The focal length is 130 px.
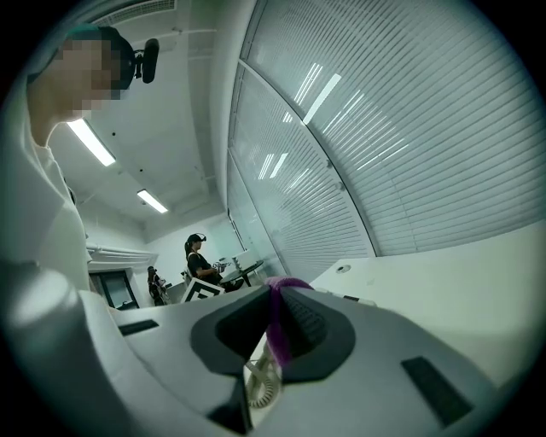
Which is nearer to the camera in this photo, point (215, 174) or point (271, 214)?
point (271, 214)

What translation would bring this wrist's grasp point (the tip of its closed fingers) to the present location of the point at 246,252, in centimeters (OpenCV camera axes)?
(-44.9, 45.0, 190.3)

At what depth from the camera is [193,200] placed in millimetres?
4225

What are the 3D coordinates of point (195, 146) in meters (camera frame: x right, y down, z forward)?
(-1.685, -1.596, 2.282)

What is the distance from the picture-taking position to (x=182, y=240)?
12.396 feet

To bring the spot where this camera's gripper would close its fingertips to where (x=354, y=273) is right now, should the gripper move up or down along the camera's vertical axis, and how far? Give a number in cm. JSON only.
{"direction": "down", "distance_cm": 14.5}

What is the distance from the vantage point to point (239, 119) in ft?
3.512

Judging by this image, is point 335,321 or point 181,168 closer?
point 335,321

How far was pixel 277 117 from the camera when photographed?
0.633 metres

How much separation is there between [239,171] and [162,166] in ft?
7.621

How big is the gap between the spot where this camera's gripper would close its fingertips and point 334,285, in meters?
0.425

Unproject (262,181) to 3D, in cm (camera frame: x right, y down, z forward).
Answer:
(-10.9, -35.2, 111.6)

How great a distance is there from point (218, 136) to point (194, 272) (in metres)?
2.122

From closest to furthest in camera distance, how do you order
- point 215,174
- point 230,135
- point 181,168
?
point 230,135 < point 181,168 < point 215,174

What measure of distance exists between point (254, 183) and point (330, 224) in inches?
36.15

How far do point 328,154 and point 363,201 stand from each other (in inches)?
9.34

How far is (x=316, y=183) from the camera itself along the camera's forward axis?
1.986 ft

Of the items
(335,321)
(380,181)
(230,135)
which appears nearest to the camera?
(335,321)

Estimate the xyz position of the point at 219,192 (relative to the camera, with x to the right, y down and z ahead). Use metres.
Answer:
(-1.951, -1.012, 4.323)

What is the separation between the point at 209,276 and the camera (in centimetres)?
169.3

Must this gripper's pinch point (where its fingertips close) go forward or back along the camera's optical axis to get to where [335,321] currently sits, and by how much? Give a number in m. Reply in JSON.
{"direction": "back", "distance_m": 0.051}

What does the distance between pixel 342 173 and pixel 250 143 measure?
0.917m

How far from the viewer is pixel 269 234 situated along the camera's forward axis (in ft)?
4.789

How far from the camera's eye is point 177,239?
3.724 meters

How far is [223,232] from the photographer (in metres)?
4.325

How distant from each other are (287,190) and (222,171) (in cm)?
210.4

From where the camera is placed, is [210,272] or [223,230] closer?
[210,272]
